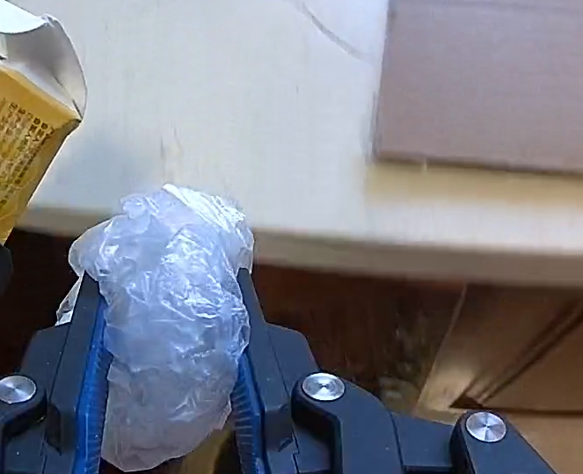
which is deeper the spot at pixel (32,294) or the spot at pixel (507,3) the spot at pixel (32,294)
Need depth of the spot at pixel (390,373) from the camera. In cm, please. 46.8 cm
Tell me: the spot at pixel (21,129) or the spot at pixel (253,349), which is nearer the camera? the spot at pixel (253,349)
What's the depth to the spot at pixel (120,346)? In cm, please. 10.1 cm
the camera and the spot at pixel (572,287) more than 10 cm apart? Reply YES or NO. YES
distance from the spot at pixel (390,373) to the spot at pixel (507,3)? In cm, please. 31.7 cm
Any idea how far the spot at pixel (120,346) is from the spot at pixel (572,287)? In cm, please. 21.0 cm
